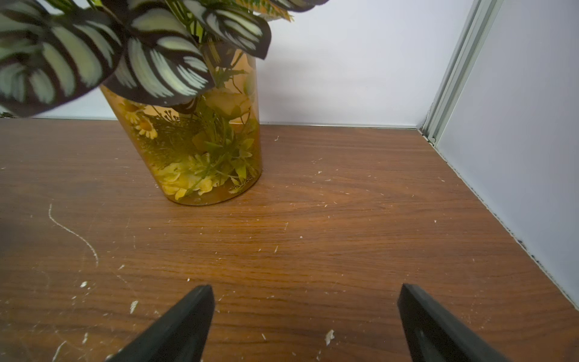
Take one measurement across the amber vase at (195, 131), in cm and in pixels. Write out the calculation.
True size ≈ 14.1 cm
Edges: (138, 152), (257, 109)
Apparent size = √((257 - 138)² + (152 - 109)²) = 127 px
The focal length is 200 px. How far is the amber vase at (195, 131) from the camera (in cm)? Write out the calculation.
Depth = focal length · true size / apparent size = 200 · 14.1 / 127 = 22.2 cm
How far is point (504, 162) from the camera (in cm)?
31.7
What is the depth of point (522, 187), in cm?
29.0
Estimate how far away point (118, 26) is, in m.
0.11
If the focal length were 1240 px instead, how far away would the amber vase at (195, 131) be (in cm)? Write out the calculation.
Depth = focal length · true size / apparent size = 1240 · 14.1 / 127 = 137.7 cm
